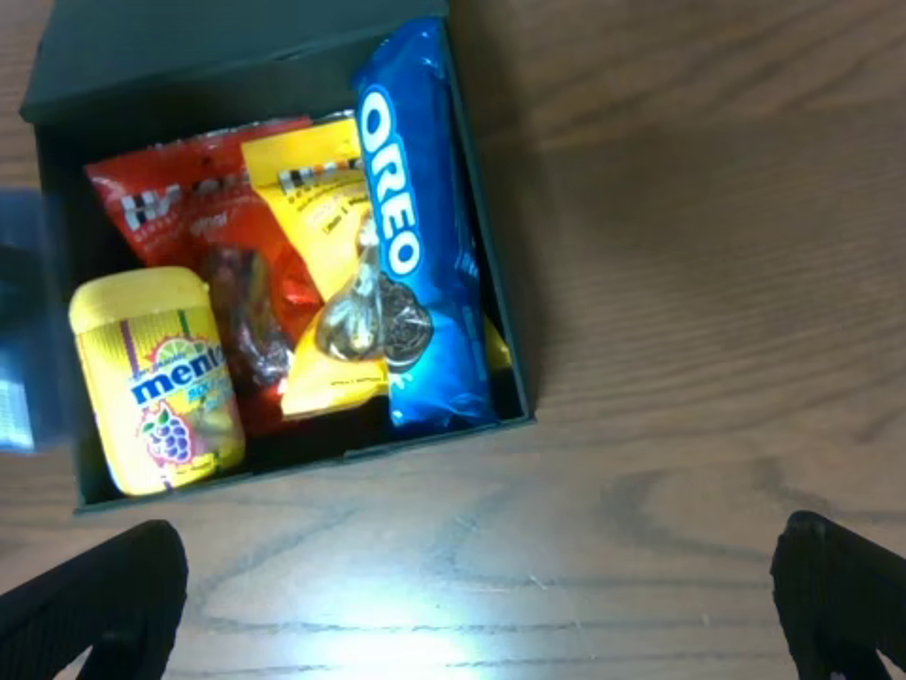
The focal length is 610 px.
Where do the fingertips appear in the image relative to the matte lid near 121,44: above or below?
below
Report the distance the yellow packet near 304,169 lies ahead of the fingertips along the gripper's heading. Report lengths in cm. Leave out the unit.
23.6
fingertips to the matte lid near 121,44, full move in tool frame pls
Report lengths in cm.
left by 16.4, up by 7.8, forward by 23.8
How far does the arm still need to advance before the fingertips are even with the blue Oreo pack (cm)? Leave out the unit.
16.6
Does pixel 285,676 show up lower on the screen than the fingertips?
yes
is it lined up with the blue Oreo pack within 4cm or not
yes
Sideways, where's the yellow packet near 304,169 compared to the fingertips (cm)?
left by 8.5
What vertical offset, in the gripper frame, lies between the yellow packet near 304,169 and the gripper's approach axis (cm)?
up by 2.2
